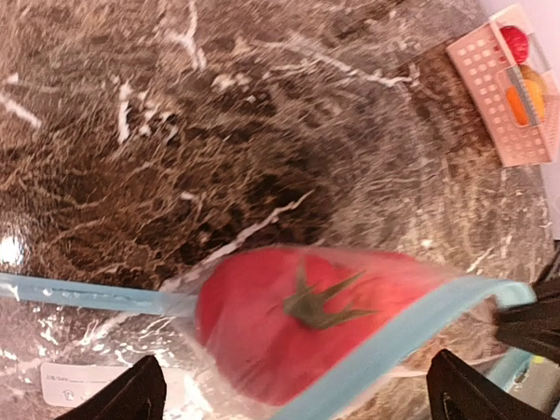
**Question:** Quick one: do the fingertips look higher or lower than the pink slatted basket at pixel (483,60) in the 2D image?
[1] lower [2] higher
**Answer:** [1] lower

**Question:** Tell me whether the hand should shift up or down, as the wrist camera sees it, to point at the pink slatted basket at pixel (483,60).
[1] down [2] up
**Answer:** [2] up

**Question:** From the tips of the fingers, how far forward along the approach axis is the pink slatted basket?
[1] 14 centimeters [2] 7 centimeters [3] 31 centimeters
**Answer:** [3] 31 centimeters

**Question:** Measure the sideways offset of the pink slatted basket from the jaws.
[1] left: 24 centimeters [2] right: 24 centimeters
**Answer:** [2] right: 24 centimeters

